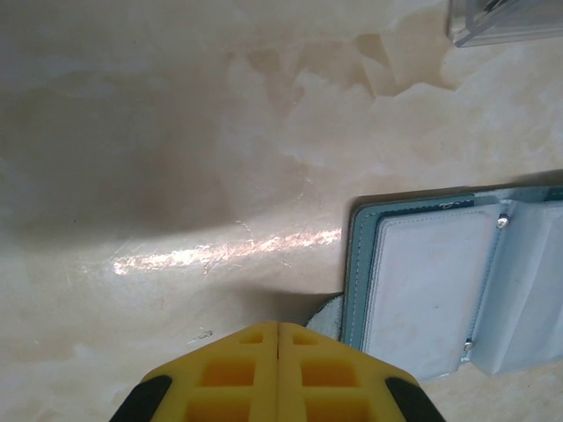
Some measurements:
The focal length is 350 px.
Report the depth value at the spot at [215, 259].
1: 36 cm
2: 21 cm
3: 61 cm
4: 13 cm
4
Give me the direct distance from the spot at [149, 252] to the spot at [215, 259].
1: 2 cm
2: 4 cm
1
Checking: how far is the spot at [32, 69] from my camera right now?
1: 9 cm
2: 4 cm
1
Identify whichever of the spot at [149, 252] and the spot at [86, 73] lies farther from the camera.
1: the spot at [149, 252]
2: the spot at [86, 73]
1
